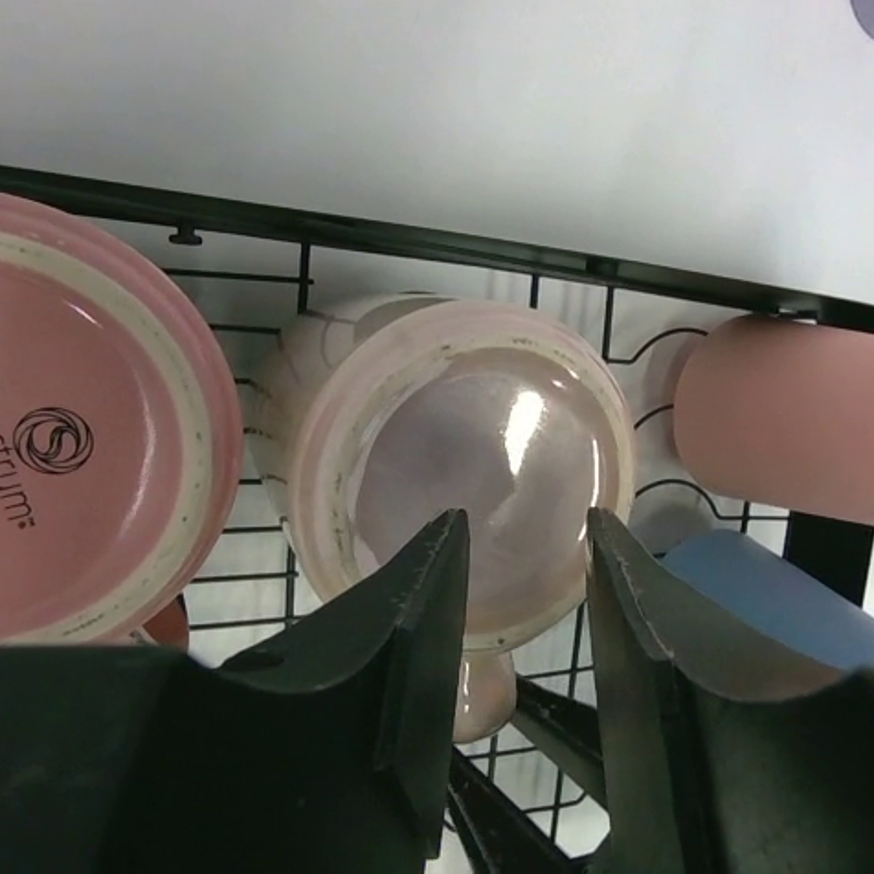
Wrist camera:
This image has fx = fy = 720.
Sideways adjustment for the salmon-pink tumbler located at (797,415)? Answer in a sentence. I need to move sideways to line up with the salmon-pink tumbler, and the move is 102 mm right.
What forward distance along the gripper's axis separates the fingertips from the salmon-pink tumbler? Answer in a sentence. The forward offset of the salmon-pink tumbler from the gripper's fingertips along the gripper's pointing direction is 97 mm.
